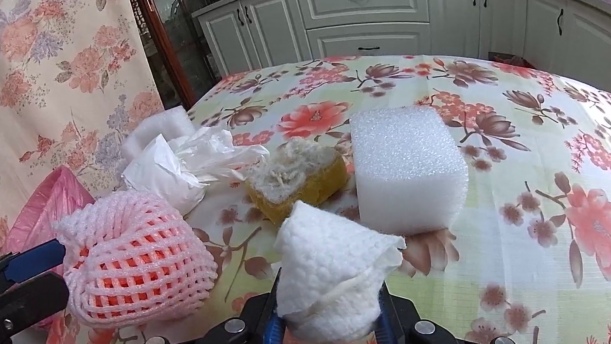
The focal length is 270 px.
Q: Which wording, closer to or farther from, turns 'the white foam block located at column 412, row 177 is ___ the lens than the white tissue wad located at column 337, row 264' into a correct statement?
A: farther from
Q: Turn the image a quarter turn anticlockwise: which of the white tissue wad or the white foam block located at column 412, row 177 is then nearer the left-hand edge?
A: the white foam block
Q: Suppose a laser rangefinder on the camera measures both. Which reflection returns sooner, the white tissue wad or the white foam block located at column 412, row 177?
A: the white tissue wad
